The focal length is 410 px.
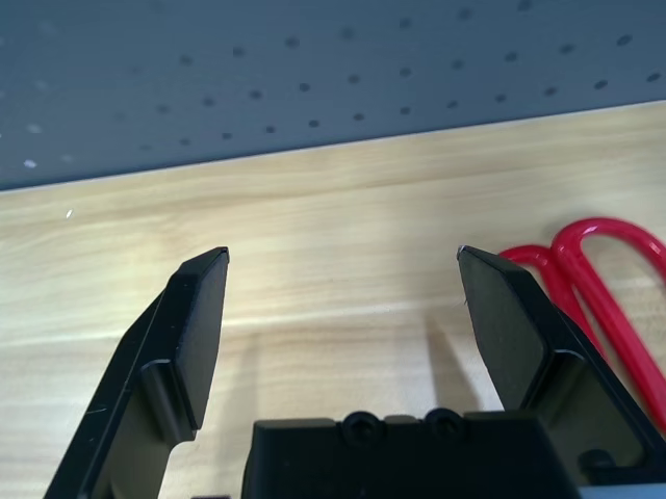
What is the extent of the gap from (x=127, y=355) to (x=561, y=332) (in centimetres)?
8.9

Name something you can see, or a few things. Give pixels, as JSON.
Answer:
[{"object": "scissors", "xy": [598, 270]}]

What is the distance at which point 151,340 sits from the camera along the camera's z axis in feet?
0.27

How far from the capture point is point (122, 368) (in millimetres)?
77

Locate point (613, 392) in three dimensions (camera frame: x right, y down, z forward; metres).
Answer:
(0.051, 0.025, 0.073)

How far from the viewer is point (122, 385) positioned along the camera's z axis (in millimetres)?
74

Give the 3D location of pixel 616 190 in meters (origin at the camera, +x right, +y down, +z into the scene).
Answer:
(0.134, -0.028, 0.190)

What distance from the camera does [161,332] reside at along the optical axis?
8.5 centimetres

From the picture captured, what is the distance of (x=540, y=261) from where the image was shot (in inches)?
6.95

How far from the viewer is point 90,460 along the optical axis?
0.202 feet

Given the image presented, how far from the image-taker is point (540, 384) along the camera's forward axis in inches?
3.39

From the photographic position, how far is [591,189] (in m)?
0.19
